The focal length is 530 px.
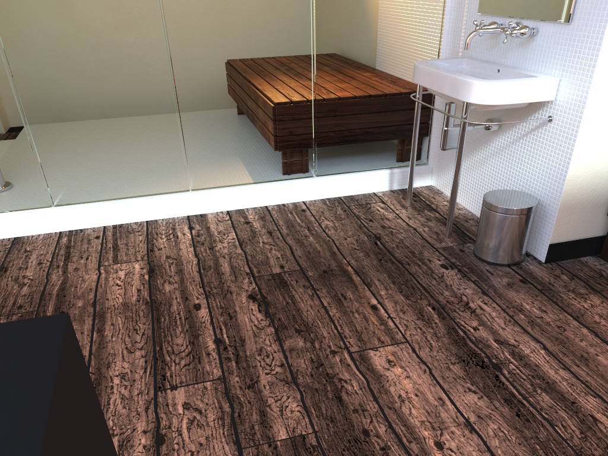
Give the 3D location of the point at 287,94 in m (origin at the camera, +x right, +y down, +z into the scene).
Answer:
(-0.09, -0.78, 2.66)

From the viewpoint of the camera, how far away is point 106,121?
98.0 inches

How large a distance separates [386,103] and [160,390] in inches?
75.7

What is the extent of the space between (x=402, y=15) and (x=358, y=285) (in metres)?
1.43

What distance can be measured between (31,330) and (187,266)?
68.1 inches

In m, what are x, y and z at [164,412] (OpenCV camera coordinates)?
(-0.42, 0.49, 1.57)

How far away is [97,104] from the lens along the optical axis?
244cm

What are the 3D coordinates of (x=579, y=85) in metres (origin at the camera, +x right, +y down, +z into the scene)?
(1.01, -0.60, 1.93)

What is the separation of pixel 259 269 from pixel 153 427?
91cm

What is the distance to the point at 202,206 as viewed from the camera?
281 centimetres

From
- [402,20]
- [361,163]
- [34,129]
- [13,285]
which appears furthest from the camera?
[361,163]

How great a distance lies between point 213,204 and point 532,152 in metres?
1.58

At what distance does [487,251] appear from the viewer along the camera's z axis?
2265 mm

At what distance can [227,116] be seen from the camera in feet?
8.64

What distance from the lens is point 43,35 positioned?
2.26 m

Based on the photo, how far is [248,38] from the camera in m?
2.49

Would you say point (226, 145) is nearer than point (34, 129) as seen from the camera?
No

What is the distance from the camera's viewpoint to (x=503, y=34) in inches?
91.0

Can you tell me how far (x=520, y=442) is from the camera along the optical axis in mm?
1444

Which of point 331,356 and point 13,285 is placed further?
point 13,285

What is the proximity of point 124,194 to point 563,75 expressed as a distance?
206 cm

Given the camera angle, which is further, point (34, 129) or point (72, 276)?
point (34, 129)

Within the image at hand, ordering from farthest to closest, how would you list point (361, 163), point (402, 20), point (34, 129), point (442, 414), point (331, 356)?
point (361, 163) > point (402, 20) > point (34, 129) > point (331, 356) > point (442, 414)
